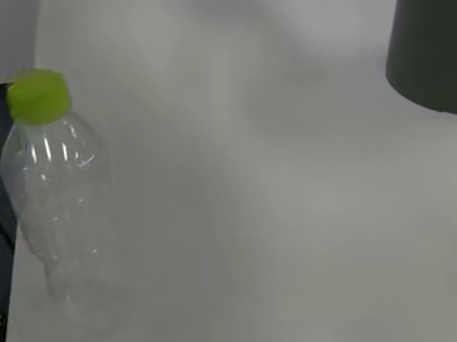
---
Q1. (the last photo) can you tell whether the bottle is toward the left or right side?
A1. left

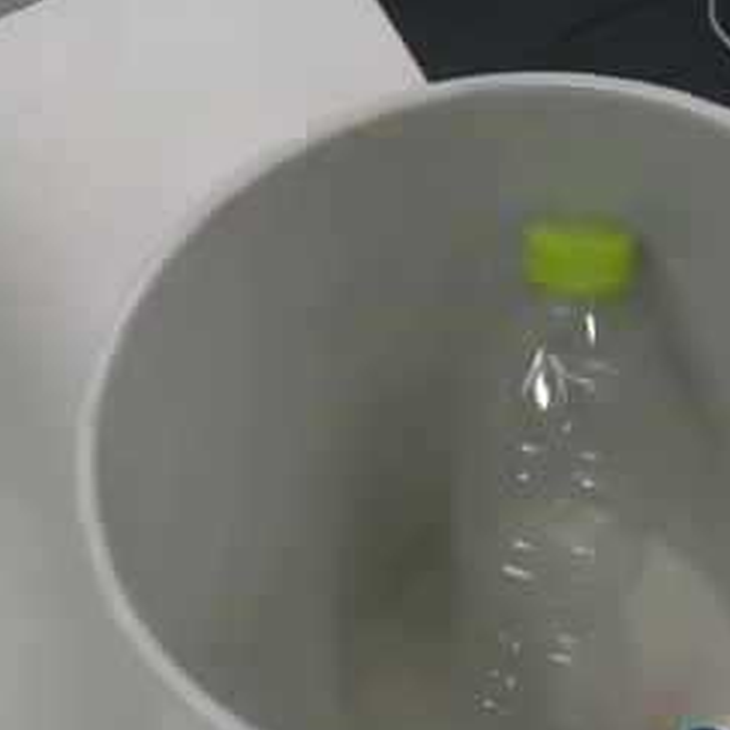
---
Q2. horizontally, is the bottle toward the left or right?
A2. right

